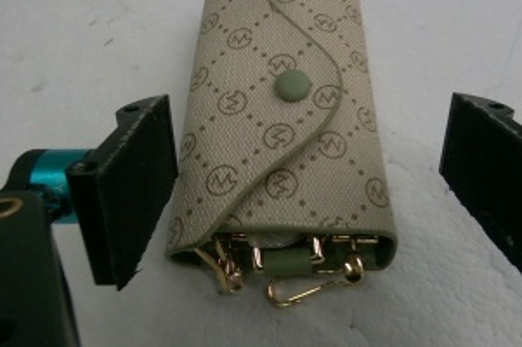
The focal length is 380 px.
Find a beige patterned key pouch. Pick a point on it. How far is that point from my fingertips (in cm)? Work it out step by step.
Where the fingertips would meet: at (308, 160), depth: about 11.2 cm
Beige patterned key pouch: at (283, 209), depth: about 9.5 cm
Forward = object depth - fingertip depth = 9.5 - 11.2 = -1.7 cm
Right of the fingertips: about -0.8 cm
Down from the fingertips: about 1.1 cm
Distance = sqrt(forward^2 + right^2 + down^2) = sqrt((-1.7)^2 + (-0.8)^2 + 1.1^2) = 2.2 cm
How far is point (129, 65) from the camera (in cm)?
14.7
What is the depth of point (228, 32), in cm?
12.0
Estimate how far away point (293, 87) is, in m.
0.10
